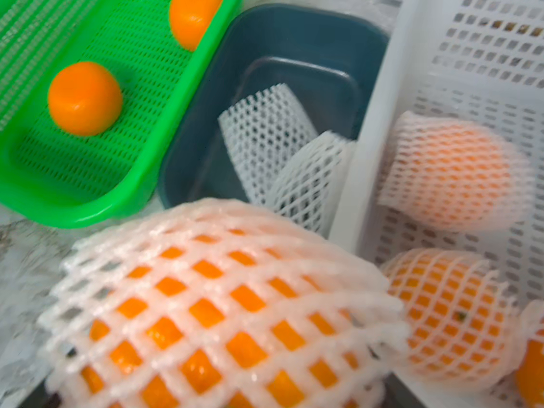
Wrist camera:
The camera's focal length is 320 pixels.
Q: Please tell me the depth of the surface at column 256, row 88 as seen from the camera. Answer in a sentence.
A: The z-distance from the camera to the surface at column 256, row 88 is 0.362 metres.
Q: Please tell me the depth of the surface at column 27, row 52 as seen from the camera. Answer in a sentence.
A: The z-distance from the camera to the surface at column 27, row 52 is 0.329 metres.
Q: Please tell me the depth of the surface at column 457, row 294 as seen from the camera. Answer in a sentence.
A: The z-distance from the camera to the surface at column 457, row 294 is 0.228 metres.
